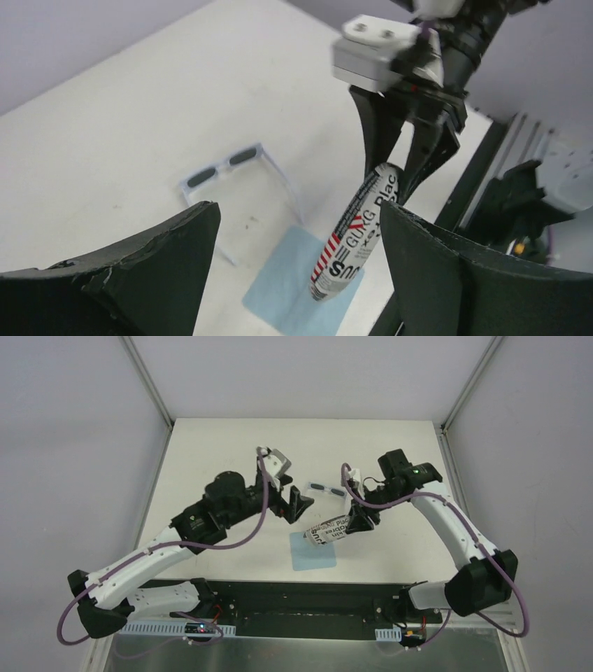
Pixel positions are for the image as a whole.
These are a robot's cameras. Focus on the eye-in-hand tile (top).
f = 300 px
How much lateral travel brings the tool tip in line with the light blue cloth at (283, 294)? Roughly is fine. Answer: left by 0.03 metres
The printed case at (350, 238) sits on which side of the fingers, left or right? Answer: right
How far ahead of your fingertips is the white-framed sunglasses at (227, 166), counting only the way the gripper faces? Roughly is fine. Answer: 0.26 metres
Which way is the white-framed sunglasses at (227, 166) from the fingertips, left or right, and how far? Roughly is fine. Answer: left by 0.13 metres
